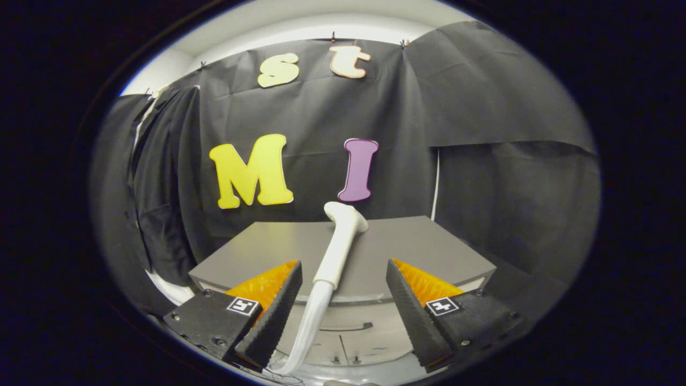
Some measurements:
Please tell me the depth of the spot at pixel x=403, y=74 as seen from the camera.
About 56.4 cm.
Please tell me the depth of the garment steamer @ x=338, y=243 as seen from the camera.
About 22.9 cm.
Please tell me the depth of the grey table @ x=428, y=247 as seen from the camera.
About 27.1 cm.
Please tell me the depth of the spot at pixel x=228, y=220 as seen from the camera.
About 62.3 cm.
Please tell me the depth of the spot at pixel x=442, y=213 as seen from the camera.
About 63.4 cm.
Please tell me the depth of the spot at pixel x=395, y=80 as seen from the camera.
About 57.6 cm.
